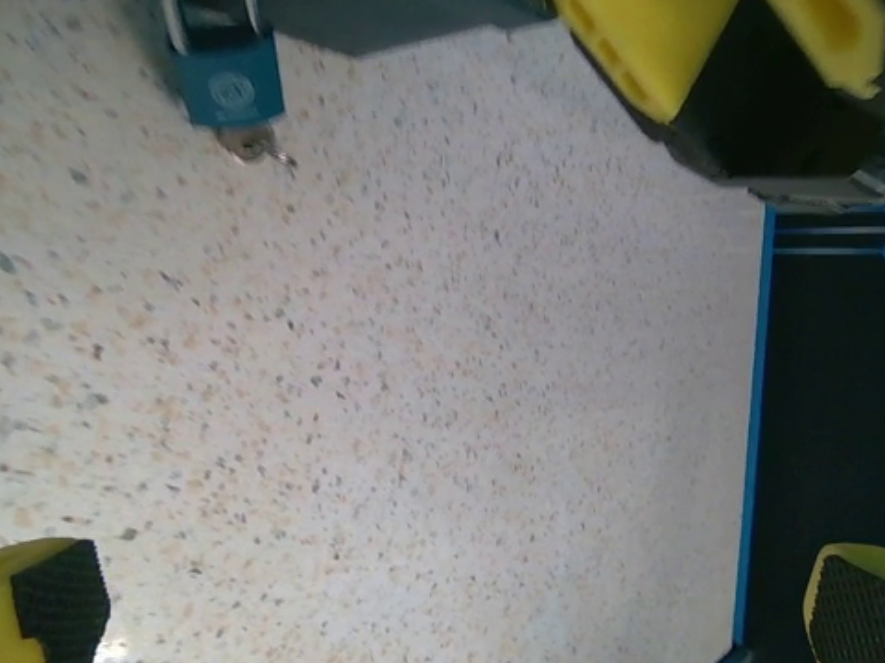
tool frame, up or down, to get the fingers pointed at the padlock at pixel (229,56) Move up.
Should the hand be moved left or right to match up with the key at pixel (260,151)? left
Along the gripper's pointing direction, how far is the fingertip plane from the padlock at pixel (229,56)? Around 0.10 m forward.
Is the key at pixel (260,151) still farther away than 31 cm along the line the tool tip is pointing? no
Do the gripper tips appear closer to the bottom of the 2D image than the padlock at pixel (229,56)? Yes.
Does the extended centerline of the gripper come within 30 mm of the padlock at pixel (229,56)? no
